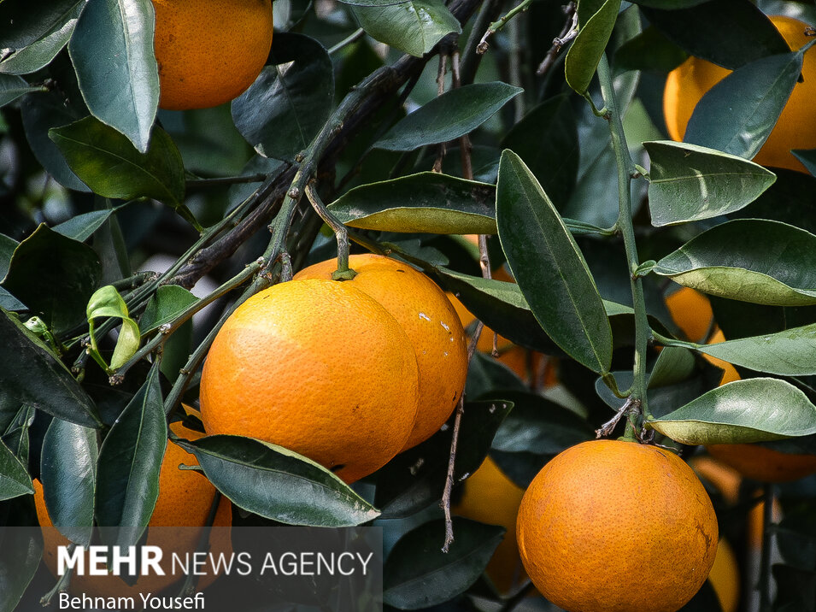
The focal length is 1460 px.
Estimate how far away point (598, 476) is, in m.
0.526
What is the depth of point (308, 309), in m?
0.501
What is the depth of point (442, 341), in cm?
54.9
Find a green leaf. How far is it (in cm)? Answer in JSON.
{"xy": [766, 265], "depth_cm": 54.9}
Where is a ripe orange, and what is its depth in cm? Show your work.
Pixel: (313, 375)
Endpoints: (212, 345), (416, 406)
Span in pixels = √((416 - 212)² + (406 - 345)²) = 213 px
Physical span ≈ 7.3 cm
Depth = focal length · physical span / span in pixels = 1460 · 7.3 / 213 = 50.0 cm
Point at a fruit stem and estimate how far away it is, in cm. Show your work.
Pixel: (629, 242)
Endpoints: (606, 58), (642, 429)
Span in pixels = √((642 - 606)² + (429 - 58)²) = 373 px
Physical span ≈ 14.4 cm
Depth = focal length · physical span / span in pixels = 1460 · 14.4 / 373 = 56.4 cm
